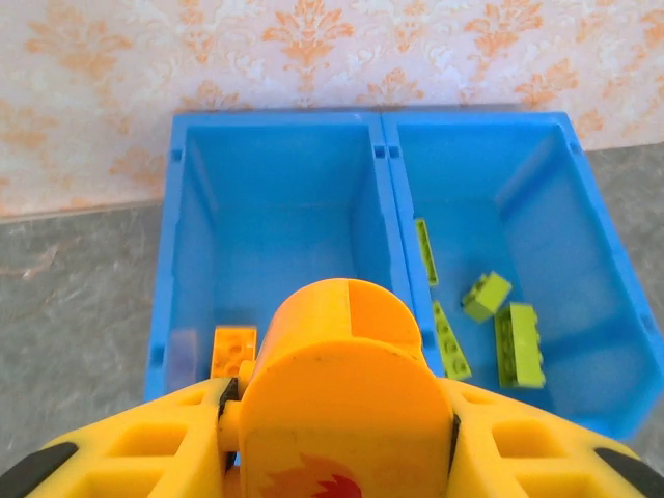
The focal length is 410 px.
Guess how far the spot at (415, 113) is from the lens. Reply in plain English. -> I'd say 31.0 cm.
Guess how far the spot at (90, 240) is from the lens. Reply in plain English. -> I'd say 36.7 cm.
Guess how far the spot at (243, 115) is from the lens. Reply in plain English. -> I'd say 29.8 cm.
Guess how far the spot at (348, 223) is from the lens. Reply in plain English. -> I'd say 38.7 cm.
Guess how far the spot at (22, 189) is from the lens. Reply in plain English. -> I'd say 35.7 cm.
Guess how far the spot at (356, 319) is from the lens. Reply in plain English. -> I'd say 7.9 cm.
